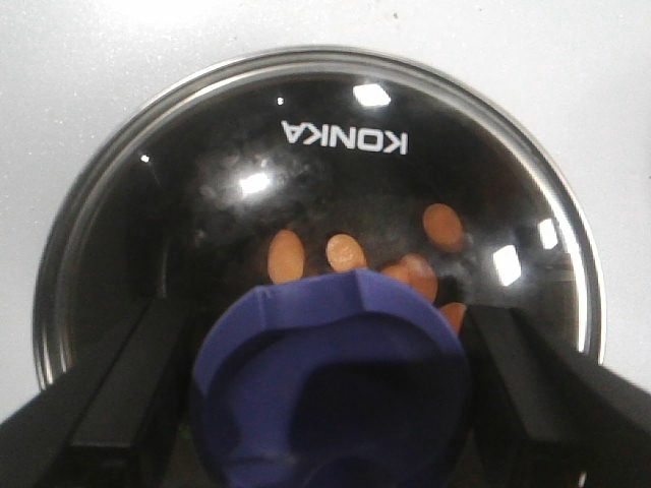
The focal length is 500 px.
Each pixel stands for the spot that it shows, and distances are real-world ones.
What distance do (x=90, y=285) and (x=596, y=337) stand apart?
6.15 inches

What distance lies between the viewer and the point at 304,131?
0.179 m

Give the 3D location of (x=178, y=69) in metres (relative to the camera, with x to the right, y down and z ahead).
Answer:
(-0.068, -0.069, 0.229)

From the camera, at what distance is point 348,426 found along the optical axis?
0.309ft

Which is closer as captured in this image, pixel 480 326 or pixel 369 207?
pixel 480 326

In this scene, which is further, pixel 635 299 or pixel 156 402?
pixel 635 299

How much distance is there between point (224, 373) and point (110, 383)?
0.020 metres

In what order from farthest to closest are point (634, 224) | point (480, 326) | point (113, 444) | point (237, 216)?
1. point (634, 224)
2. point (237, 216)
3. point (480, 326)
4. point (113, 444)

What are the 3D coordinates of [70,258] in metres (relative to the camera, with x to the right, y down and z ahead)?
(-0.075, 0.011, 0.148)

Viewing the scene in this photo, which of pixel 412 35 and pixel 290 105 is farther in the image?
pixel 412 35

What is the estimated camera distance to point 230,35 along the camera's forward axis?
0.751 ft

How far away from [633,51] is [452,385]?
21.9cm

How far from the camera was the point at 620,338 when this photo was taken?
251 millimetres

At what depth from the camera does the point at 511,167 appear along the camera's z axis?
147 millimetres

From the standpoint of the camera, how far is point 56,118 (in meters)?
0.229

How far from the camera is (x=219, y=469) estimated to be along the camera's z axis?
0.308 ft

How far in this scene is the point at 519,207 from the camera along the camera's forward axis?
0.506 ft

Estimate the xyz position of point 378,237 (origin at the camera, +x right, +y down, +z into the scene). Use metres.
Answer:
(0.025, 0.008, 0.235)

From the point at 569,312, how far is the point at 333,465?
0.096 metres

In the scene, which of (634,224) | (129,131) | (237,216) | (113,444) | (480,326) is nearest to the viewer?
(113,444)

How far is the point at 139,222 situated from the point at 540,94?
7.40 inches

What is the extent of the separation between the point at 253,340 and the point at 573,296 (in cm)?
10.7

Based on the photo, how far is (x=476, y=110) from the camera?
145 millimetres
